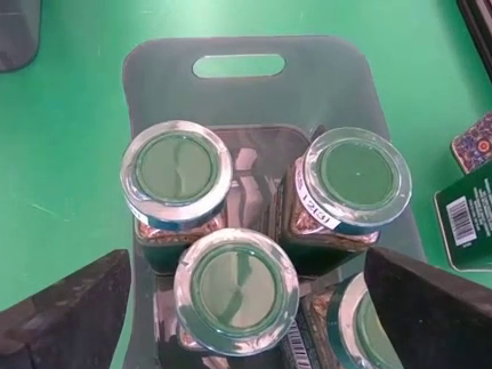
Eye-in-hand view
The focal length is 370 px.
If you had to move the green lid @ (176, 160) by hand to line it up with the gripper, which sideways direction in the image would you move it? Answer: right
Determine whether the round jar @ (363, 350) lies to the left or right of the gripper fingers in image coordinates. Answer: right
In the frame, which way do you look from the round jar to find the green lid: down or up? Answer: up
